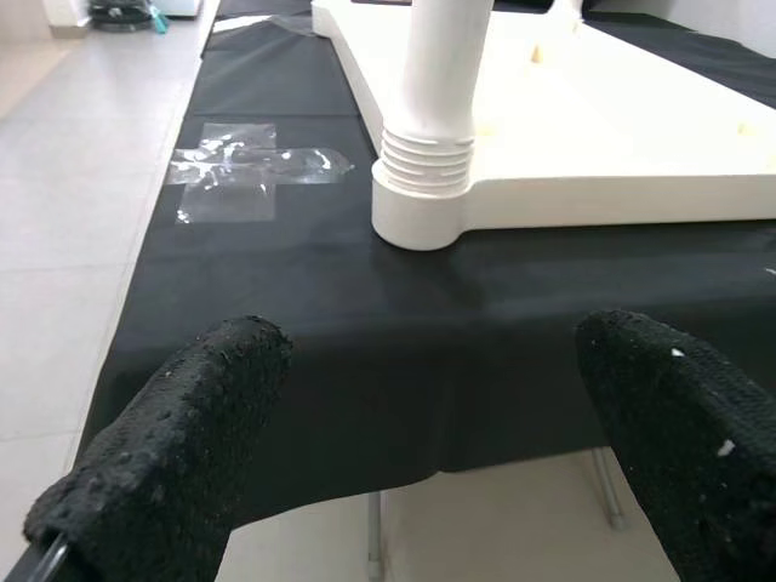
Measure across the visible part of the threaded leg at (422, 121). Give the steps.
Real size ≈ 4.6 cm
Edges: (384, 117), (473, 127)
Apparent size = √((473 − 384)² + (127 − 117)²) = 90 px
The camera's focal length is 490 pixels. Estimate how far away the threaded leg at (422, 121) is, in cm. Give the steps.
Distance = focal length × real size / apparent size = 490 × 4.6 / 90 = 25.0 cm
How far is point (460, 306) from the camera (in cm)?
25.1
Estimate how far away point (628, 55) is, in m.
0.55
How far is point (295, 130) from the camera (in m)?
0.41
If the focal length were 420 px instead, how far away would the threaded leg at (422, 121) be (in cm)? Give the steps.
Distance = focal length × real size / apparent size = 420 × 4.6 / 90 = 21.5 cm
